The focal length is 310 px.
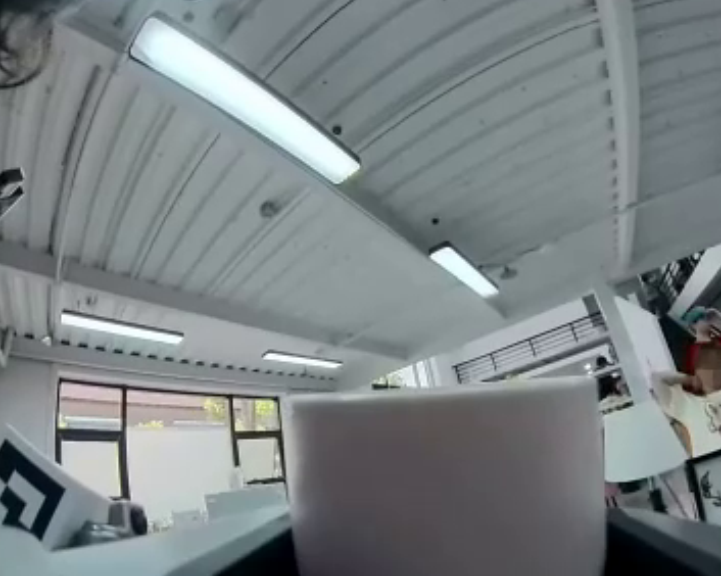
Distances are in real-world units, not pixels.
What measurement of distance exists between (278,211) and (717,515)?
9.015 ft

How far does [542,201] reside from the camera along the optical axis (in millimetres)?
2452

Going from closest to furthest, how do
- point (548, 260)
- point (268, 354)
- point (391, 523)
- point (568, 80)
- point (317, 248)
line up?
point (391, 523), point (568, 80), point (317, 248), point (548, 260), point (268, 354)

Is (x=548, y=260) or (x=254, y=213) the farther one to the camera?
(x=548, y=260)

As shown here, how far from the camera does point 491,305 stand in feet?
12.77

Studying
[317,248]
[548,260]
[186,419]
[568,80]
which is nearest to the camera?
[568,80]

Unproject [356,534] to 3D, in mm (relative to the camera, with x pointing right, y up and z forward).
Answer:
(-4, -58, 60)

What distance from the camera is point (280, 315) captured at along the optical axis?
3.73m

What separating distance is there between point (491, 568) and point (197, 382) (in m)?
5.30

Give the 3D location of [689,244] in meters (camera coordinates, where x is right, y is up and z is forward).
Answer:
(4.226, 0.885, 2.697)

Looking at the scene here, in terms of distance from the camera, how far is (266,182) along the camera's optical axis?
7.132ft

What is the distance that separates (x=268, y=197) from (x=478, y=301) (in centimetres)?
287.8

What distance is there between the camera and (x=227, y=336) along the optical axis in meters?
3.97

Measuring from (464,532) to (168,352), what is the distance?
4854mm

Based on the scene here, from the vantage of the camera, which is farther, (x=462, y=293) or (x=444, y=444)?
(x=462, y=293)

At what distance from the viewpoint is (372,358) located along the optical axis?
5043mm

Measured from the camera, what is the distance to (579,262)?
3.30m

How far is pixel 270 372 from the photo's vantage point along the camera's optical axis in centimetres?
531.0

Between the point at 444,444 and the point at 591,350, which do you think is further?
the point at 591,350

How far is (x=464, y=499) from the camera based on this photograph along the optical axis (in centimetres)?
5.4

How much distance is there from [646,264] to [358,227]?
12.448 feet

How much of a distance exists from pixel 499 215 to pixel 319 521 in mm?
2916

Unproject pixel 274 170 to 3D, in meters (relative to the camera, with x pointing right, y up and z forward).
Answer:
(-0.575, 0.771, 2.100)
